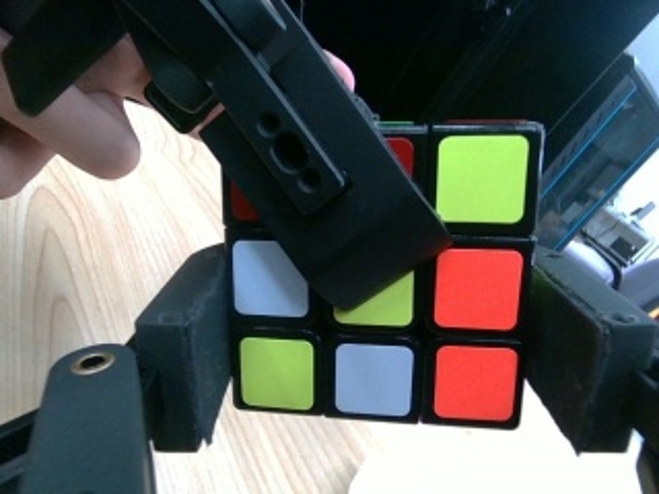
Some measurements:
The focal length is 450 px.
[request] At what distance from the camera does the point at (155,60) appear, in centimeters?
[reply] 8.6 centimeters.
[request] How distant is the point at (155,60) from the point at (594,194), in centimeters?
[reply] 195.9 centimeters.
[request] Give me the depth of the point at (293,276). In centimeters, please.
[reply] 8.6 centimeters.
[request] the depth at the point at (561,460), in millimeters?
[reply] 322 millimeters.
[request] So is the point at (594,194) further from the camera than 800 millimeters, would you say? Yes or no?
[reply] Yes.
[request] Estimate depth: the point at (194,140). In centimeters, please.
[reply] 42.6 centimeters.
